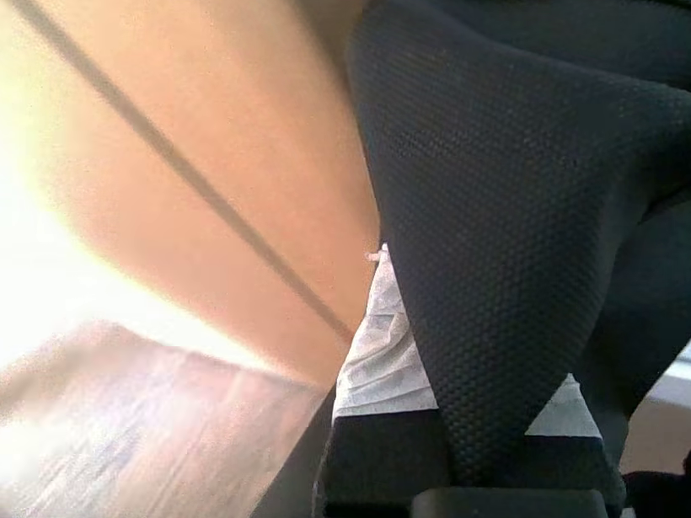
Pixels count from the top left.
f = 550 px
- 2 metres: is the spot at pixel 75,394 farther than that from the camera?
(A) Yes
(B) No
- B
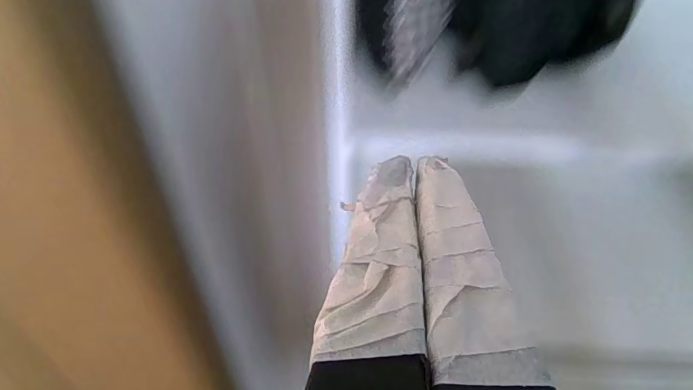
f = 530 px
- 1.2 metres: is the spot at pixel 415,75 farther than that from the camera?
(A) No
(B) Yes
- A
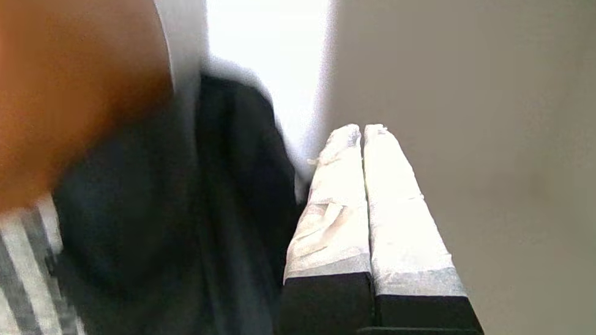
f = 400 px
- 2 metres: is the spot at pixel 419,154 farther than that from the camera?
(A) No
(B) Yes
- A
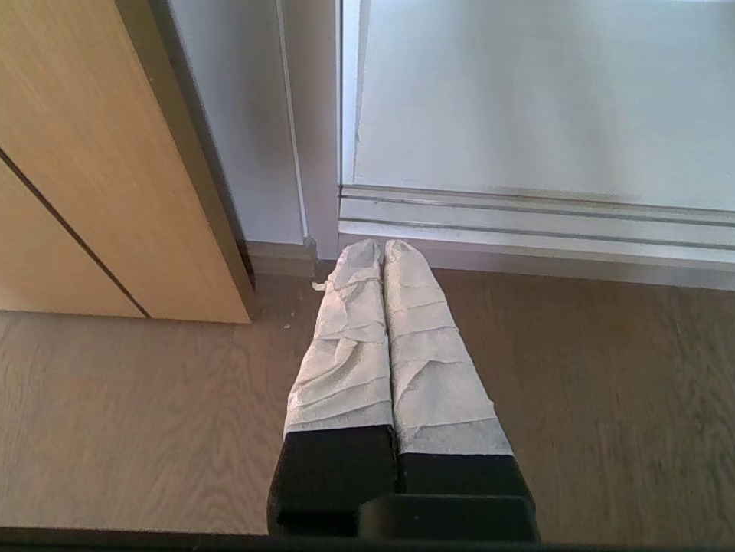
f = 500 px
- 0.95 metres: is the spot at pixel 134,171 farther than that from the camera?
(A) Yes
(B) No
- B
